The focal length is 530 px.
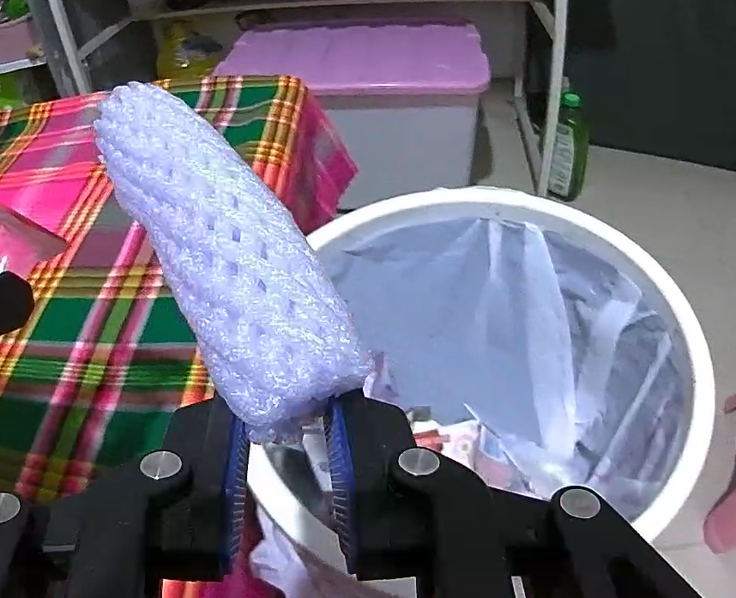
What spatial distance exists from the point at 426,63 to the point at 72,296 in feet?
2.665

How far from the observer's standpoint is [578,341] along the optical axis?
32.6cm

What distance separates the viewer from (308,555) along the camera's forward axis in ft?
0.621

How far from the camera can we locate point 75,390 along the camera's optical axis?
0.792 ft

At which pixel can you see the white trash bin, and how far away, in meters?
(677, 341), 0.245 meters

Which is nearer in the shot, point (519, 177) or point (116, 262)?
point (116, 262)

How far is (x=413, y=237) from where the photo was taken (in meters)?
0.329

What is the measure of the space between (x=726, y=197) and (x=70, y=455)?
4.620ft

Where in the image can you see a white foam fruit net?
(226, 273)

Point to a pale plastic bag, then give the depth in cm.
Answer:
[527,307], 34.2 cm

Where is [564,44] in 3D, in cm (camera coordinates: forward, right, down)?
(82.1, 36.7, -43.5)

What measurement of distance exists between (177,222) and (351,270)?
21.4 centimetres

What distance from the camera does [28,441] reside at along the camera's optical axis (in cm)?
21.9

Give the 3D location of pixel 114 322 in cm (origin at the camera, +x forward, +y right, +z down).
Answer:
(27.3, -14.1, 1.6)

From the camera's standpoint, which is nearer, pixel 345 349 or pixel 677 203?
pixel 345 349

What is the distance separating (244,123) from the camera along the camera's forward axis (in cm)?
41.3

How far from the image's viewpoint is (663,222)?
1.054m

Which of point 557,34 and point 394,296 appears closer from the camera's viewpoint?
point 394,296

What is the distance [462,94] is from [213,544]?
90.5cm

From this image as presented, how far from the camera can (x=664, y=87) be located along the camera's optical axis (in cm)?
108.3
